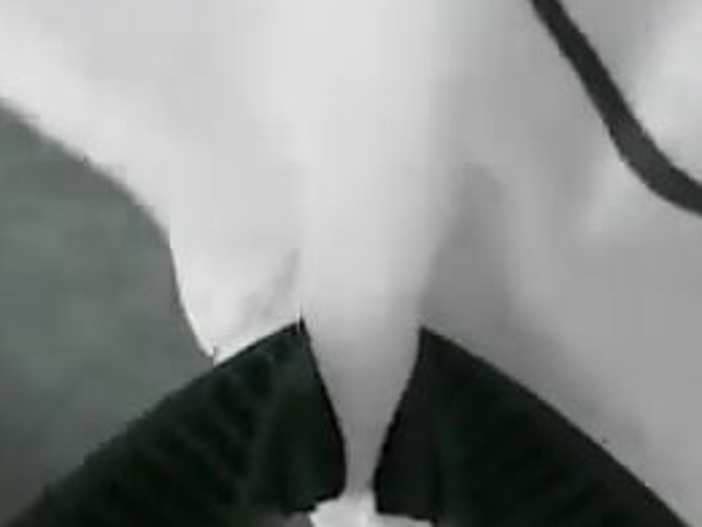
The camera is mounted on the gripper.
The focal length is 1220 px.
Q1. Find the distance between the spot at pixel (282, 479) and the camera.
A1. 4.5 inches.

Q2. the depth at the spot at pixel (166, 512)?
A2. 4.1 inches.

Q3. the camera and the spot at pixel (149, 485) more than 8 inches apart? Answer yes or no.
A3. No.

Q4. the depth at the spot at pixel (87, 406)?
A4. 8.5 inches.

Q5. How far is the spot at pixel (63, 466) from where the picture was taken?
A5. 9.1 inches.

Q6. depth of the spot at pixel (14, 171)
A6. 7.1 inches.

Q7. what is distance of the spot at pixel (554, 512) to the camera
A7. 4.0 inches.

